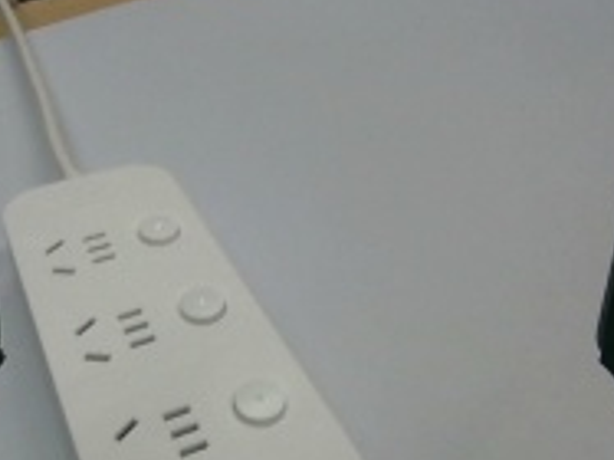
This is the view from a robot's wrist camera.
[INFO] estimated depth of point (x=566, y=188): 343 millimetres
[INFO] range to point (x=484, y=435): 230 millimetres
[INFO] distance point (x=4, y=294) to point (x=543, y=100): 303 millimetres
[INFO] point (x=543, y=100) farther than point (x=178, y=422) by: 222 millimetres
[INFO] dist point (x=504, y=182) to point (x=244, y=435): 206 millimetres
